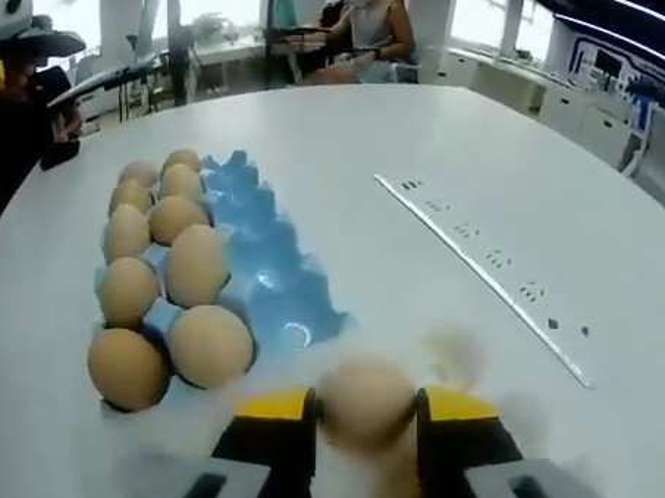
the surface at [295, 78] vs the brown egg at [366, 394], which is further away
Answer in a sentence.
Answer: The surface at [295, 78] is the farther one.
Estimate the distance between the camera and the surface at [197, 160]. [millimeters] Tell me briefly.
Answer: Around 267 mm.
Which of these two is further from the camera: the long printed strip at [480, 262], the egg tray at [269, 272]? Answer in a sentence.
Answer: It would be the long printed strip.
